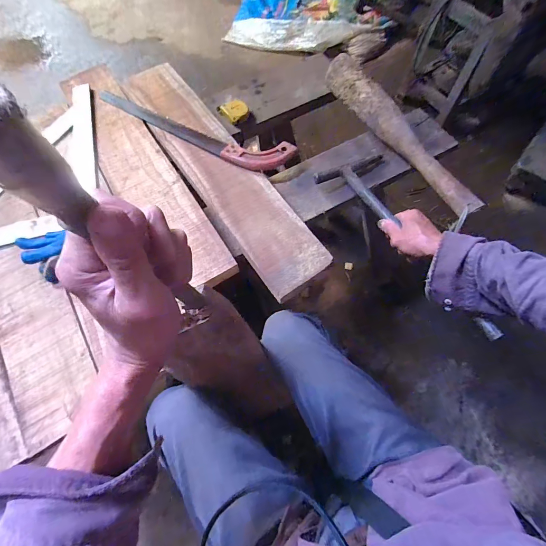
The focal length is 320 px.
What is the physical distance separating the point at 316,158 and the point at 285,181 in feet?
0.318

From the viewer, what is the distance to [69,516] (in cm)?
20.5

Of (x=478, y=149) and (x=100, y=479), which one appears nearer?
(x=100, y=479)

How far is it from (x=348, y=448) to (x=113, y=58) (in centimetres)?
217.1

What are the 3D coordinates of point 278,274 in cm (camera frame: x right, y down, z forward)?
(1.0, 0.2, 56.4)

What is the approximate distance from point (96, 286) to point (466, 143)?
58.05 inches

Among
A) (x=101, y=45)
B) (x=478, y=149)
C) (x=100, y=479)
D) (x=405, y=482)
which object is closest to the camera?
(x=100, y=479)

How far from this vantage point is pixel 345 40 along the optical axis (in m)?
1.504

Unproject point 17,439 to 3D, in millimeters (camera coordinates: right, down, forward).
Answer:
(-375, 244, 473)

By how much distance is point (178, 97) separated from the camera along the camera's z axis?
0.768 m

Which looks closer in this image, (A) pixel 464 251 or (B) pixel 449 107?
(A) pixel 464 251

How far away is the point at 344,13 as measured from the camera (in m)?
1.530

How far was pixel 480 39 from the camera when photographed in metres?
1.091

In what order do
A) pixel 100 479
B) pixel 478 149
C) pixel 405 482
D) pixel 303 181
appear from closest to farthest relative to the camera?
pixel 100 479 → pixel 405 482 → pixel 303 181 → pixel 478 149

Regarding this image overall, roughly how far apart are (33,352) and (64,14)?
100.61 inches

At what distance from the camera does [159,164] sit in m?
0.670

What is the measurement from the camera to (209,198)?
0.631 metres

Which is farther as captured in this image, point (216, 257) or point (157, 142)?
point (157, 142)

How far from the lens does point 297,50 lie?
1.567 metres

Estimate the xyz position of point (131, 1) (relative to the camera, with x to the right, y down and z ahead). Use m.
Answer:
(-0.776, -1.487, 1.765)

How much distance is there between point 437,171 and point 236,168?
0.395 m

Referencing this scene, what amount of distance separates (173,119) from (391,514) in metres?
0.817

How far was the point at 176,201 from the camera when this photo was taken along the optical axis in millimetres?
638
